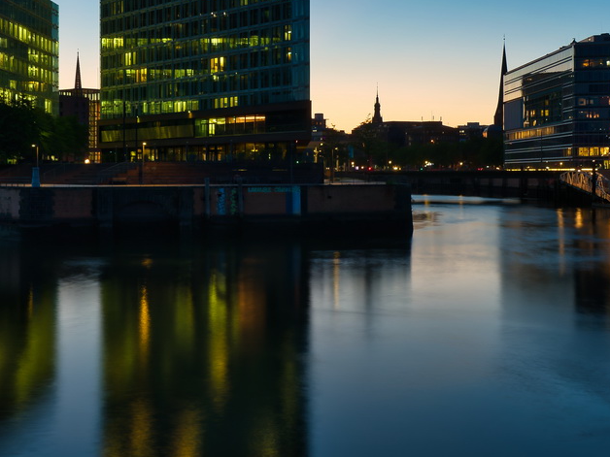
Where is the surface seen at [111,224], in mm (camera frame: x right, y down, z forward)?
(-13515, -337, 58302)

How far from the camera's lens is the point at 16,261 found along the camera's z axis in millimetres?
46440

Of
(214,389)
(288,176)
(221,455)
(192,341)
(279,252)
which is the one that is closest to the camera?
(221,455)

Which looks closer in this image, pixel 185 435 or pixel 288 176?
pixel 185 435

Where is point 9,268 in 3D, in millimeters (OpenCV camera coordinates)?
(-15399, 2010, 43712)

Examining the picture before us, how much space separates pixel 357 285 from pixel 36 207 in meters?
28.3

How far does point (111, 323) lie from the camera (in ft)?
91.8

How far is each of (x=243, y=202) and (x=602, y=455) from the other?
4792cm

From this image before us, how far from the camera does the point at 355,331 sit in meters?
27.2

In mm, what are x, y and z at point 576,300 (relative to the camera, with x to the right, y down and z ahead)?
(10771, 2775, 34138)

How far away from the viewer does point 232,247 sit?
175ft

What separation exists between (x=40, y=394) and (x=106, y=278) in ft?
66.2

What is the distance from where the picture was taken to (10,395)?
62.1ft

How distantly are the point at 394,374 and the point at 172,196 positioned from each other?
40587 millimetres

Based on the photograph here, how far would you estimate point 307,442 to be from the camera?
15.6 m

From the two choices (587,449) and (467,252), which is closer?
(587,449)

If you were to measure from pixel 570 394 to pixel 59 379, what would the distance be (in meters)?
11.8

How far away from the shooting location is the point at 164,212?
5963cm

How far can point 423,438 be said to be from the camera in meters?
15.9

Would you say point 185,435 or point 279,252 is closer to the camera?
point 185,435

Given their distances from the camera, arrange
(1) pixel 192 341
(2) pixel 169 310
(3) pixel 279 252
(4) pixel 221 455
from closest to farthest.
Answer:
(4) pixel 221 455 → (1) pixel 192 341 → (2) pixel 169 310 → (3) pixel 279 252

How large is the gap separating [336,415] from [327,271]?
83.9ft

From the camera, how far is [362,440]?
15674mm
